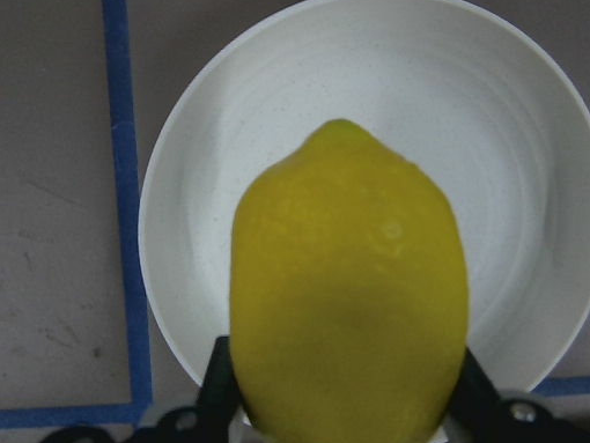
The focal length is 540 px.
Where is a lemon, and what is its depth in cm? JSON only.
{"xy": [349, 290], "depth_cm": 11.4}
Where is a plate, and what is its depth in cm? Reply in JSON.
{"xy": [503, 112], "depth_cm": 23.9}
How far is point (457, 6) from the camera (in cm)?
21.0
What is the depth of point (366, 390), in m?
0.118
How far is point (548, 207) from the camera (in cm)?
24.6
